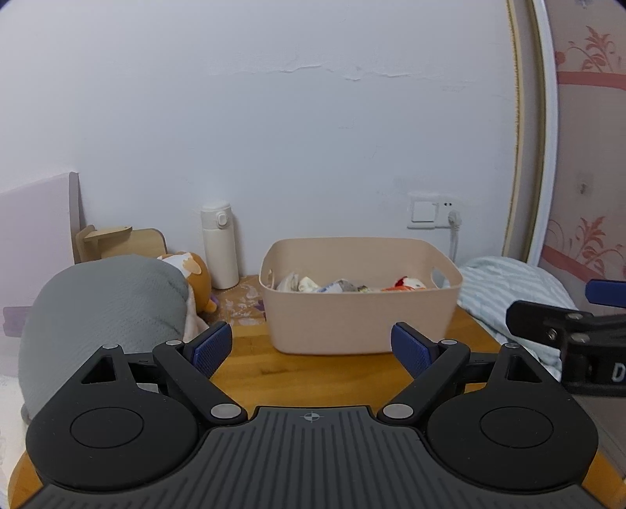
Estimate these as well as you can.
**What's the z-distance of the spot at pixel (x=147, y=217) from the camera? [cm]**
57.1

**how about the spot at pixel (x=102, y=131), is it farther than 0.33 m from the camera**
yes

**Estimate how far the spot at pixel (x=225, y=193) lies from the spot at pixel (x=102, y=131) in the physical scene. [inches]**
13.0

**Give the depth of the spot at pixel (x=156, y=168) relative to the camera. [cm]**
53.7

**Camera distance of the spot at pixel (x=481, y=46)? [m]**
0.549

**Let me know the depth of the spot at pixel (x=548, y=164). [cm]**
59.5

